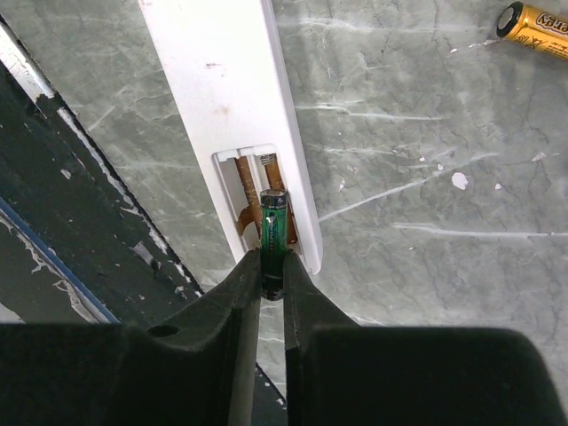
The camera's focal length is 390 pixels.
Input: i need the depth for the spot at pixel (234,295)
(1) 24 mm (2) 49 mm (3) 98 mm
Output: (3) 98 mm
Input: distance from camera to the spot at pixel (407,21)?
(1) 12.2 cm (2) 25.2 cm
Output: (1) 12.2 cm
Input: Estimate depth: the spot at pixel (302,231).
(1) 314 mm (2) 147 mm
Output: (2) 147 mm
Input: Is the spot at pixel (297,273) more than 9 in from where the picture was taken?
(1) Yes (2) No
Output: (2) No
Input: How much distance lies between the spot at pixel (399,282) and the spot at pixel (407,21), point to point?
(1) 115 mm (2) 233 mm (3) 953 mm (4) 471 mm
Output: (1) 115 mm
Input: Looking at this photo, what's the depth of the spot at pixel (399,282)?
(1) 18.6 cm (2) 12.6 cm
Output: (1) 18.6 cm
